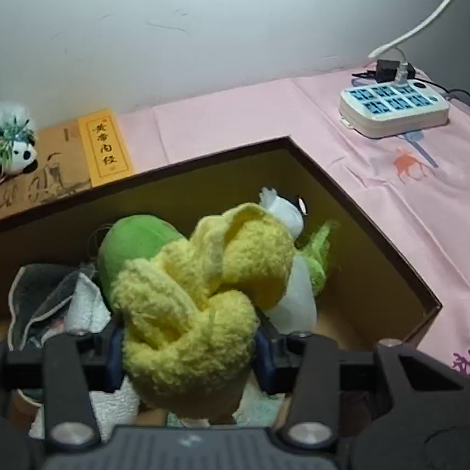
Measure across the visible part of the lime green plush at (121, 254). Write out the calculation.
True size ~ 6.5 cm
Opposite edges: (99, 276), (160, 218)
Size in the image = sqrt((160 - 99)**2 + (276 - 218)**2) = 84 px
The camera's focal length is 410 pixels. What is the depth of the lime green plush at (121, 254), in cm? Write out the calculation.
Depth = focal length * true size / size in the image = 410 * 6.5 / 84 = 31.7 cm
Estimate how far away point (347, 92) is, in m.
0.55
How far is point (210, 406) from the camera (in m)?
0.12
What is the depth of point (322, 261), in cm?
30.2
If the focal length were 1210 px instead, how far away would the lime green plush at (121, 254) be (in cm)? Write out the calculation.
Depth = focal length * true size / size in the image = 1210 * 6.5 / 84 = 93.6 cm
